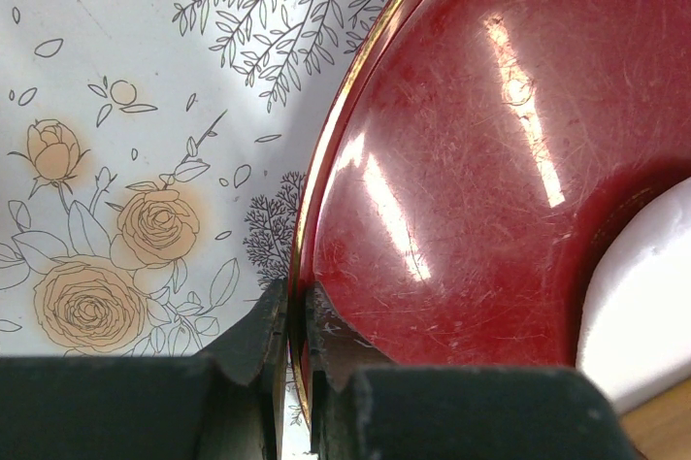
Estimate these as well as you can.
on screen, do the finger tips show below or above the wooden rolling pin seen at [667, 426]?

The finger tips appear above the wooden rolling pin seen at [667, 426] in the photo.

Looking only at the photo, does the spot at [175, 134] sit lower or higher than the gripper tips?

The spot at [175, 134] is higher in the photo.

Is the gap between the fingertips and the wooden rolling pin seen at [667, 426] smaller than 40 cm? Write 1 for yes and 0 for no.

1

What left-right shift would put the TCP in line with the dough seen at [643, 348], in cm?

14.2 cm right, roughly.

